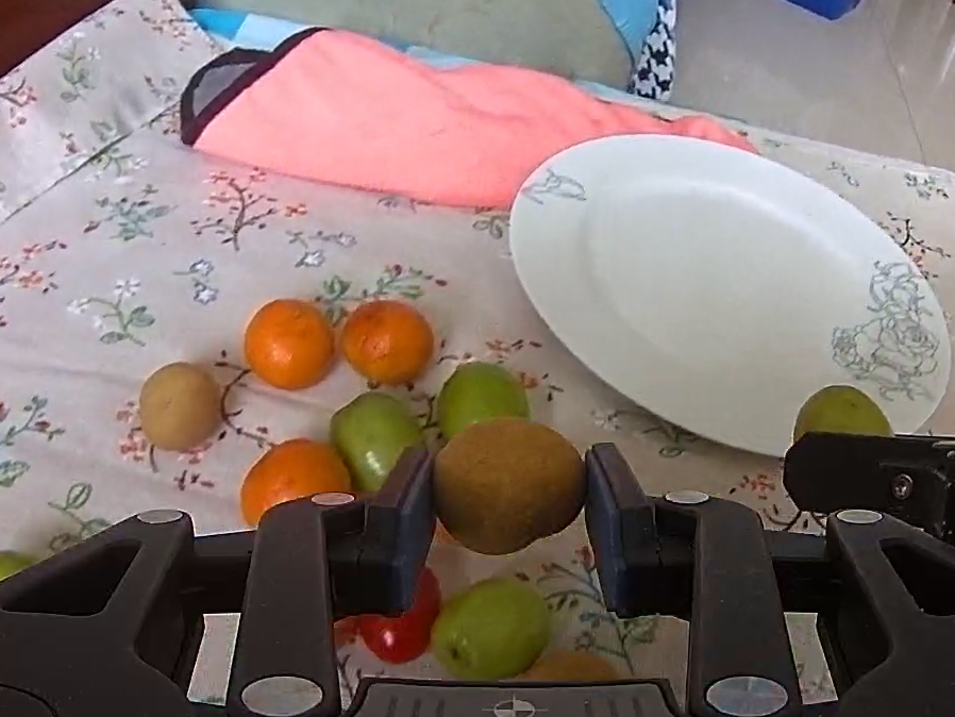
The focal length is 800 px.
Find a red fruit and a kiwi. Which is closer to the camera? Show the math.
Red fruit: at (395, 639), depth ≈ 19.1 cm
Kiwi: at (506, 481), depth ≈ 13.7 cm
Compare the depths: 13.7 < 19.1
Closer to the camera: kiwi
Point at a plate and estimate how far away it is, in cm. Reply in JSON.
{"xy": [702, 274], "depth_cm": 34.5}
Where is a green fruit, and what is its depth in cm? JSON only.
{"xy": [495, 630], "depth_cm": 18.9}
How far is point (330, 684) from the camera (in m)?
0.063
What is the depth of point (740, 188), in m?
0.397
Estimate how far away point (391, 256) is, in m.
0.330
